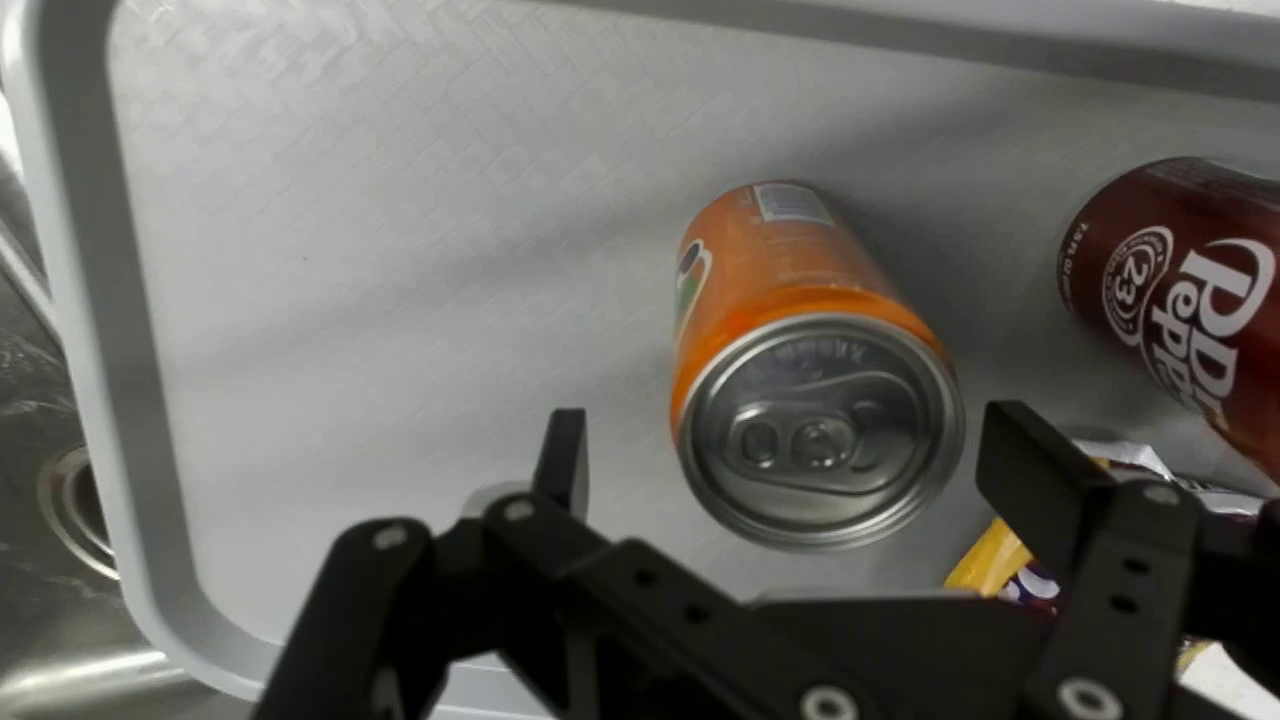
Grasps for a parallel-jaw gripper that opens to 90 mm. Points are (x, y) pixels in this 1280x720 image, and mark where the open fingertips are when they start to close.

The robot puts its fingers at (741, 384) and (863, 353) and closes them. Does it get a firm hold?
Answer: No

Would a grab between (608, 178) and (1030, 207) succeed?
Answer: No

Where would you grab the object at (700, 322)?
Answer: [[638, 413], [979, 320]]

